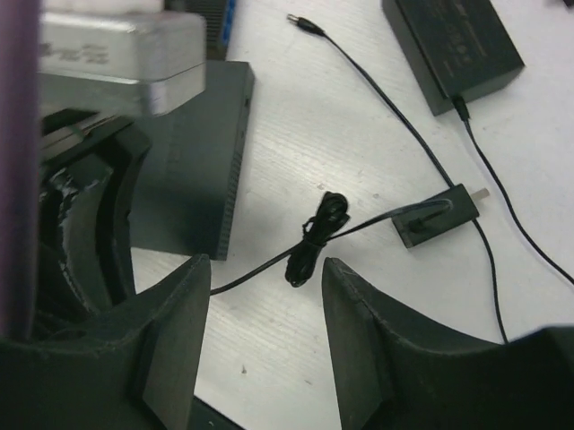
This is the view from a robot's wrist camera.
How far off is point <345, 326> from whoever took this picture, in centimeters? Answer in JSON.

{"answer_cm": 10.1}

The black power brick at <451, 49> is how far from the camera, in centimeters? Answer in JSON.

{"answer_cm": 27.3}

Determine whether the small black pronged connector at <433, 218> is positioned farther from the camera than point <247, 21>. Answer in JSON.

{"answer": false}

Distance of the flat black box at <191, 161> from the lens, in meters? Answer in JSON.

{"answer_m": 0.301}

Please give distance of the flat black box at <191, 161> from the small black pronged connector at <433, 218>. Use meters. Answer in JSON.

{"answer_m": 0.183}

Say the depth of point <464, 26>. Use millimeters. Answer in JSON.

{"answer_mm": 273}

